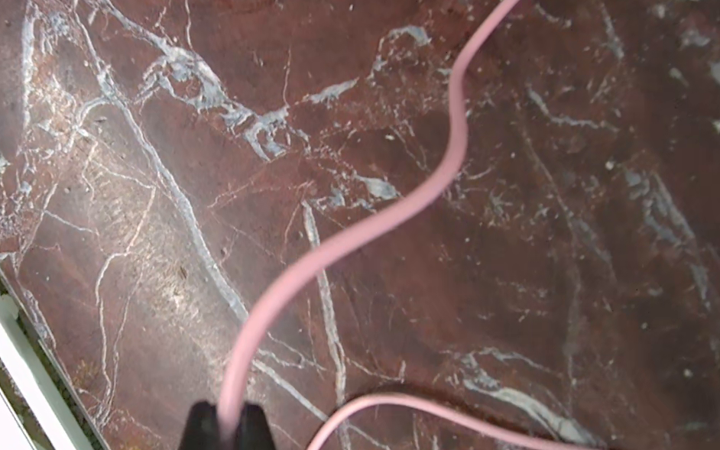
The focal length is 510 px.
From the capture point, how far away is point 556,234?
0.810 feet

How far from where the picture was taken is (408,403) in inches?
9.93

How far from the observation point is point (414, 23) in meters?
0.226

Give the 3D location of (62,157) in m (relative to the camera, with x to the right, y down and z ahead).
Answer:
(-0.139, -0.028, 0.217)

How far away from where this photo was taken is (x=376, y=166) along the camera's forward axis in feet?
0.767

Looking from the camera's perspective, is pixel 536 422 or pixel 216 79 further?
pixel 536 422

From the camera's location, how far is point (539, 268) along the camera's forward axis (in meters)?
0.249

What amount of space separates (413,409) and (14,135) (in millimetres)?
217

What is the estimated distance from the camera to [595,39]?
23.5 centimetres

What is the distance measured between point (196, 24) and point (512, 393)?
0.663ft

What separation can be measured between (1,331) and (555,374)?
0.250 m

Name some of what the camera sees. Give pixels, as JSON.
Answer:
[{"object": "pink cable", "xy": [457, 82]}]

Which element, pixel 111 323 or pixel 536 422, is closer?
pixel 111 323

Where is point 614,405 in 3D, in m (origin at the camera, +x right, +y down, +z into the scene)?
(0.098, 0.065, 0.261)

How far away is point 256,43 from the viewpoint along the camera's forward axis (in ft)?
0.718

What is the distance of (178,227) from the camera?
0.749 feet

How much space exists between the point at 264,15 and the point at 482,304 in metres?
0.150
